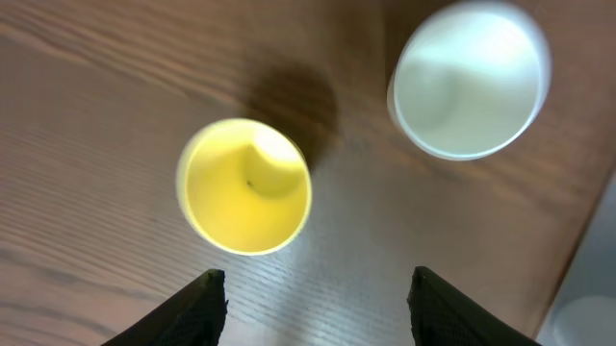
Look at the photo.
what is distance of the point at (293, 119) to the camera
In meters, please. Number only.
0.250
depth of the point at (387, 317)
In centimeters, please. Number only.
27.2
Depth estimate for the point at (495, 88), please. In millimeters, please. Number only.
176
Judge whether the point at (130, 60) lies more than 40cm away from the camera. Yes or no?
no
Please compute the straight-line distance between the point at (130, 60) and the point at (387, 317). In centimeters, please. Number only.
30.6
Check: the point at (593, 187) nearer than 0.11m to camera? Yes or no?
no
